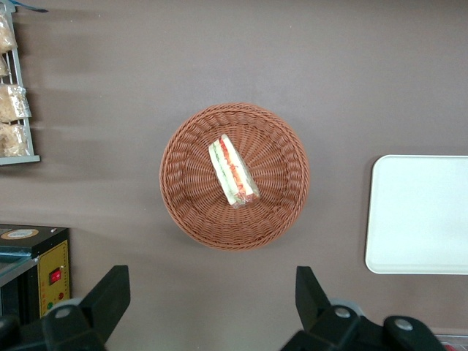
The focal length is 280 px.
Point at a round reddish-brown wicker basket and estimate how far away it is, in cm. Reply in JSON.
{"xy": [183, 183], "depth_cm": 60.1}
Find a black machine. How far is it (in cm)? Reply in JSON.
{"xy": [29, 271], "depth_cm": 52.7}
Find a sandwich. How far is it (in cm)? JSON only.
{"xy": [234, 172], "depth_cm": 50.9}
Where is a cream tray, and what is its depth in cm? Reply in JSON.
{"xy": [420, 213], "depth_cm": 61.8}
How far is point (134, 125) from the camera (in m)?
0.599
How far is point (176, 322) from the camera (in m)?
0.661
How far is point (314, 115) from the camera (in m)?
0.593
